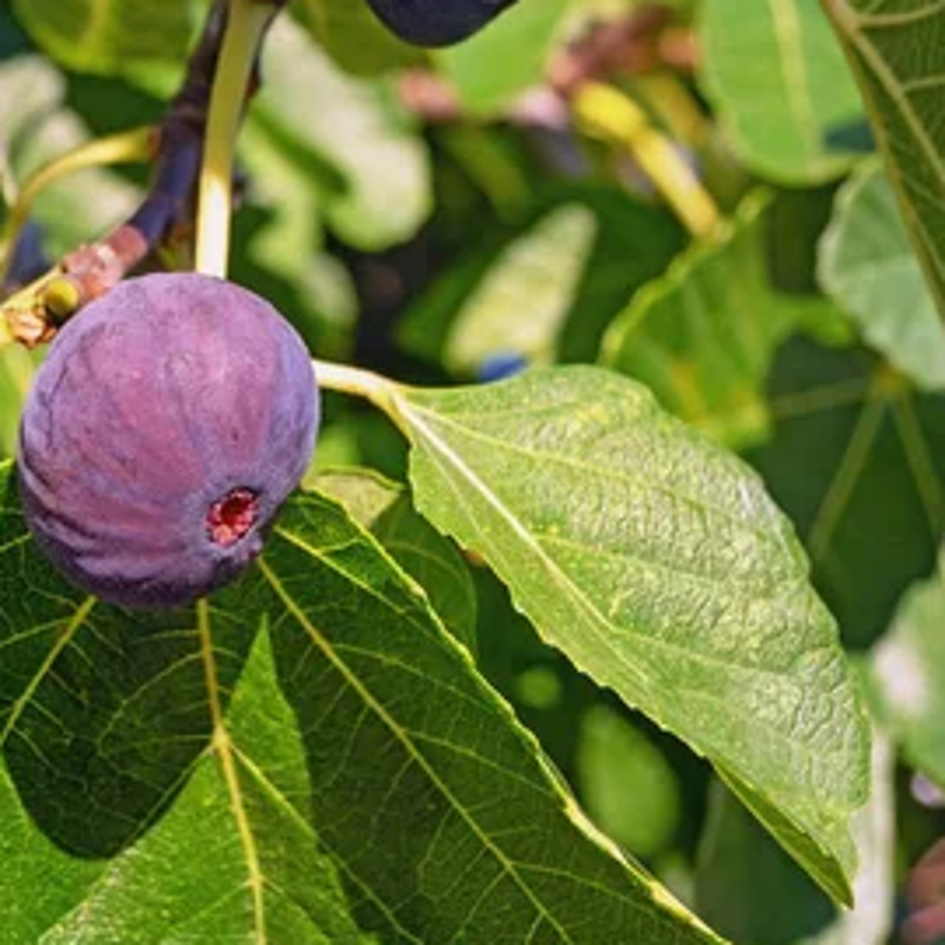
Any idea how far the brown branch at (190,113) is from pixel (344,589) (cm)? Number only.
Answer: 9.1
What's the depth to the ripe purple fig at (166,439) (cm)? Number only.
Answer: 49.5
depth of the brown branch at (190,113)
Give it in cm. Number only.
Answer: 58.8
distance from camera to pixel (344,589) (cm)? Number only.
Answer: 54.1
